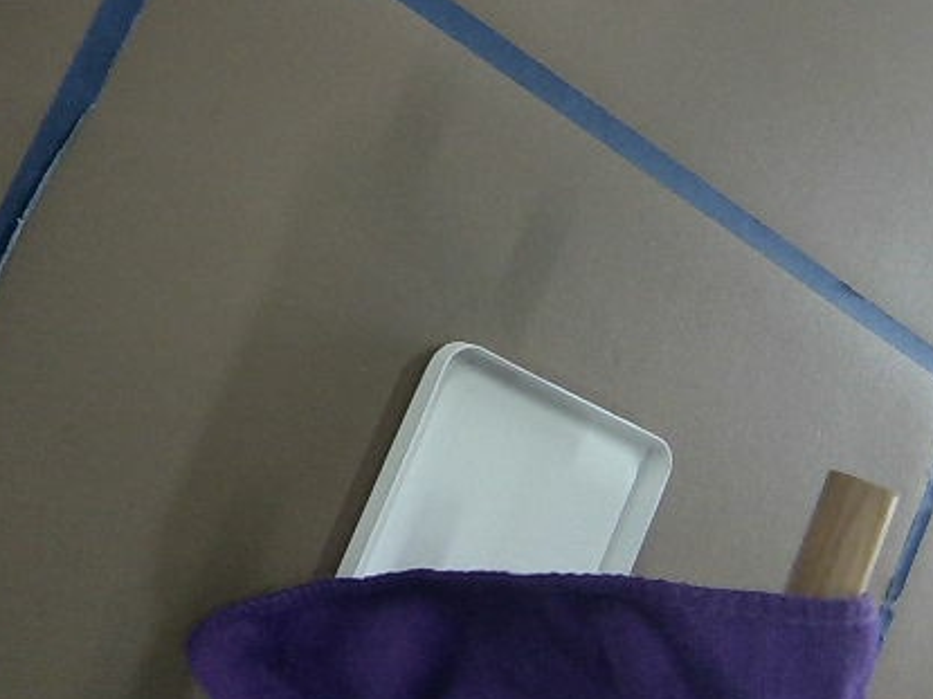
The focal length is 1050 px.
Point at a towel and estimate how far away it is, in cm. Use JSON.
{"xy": [772, 666], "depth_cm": 21.8}
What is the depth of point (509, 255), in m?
0.341
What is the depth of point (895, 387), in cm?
44.4
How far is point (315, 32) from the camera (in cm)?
30.1
